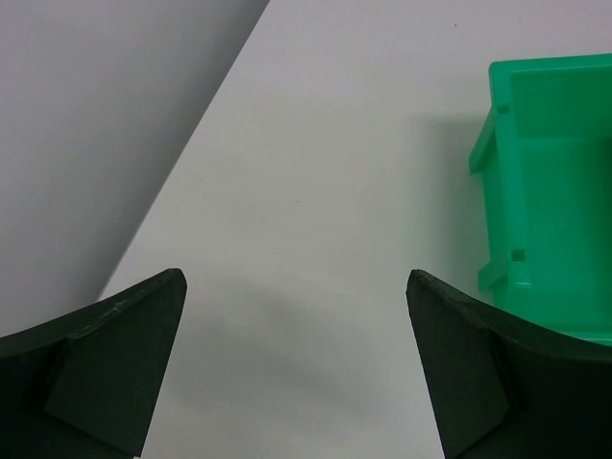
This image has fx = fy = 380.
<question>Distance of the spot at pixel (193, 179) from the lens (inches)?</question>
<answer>13.7 inches</answer>
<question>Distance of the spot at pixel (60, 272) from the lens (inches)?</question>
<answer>15.2 inches</answer>
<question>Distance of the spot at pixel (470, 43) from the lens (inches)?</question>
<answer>13.1 inches</answer>
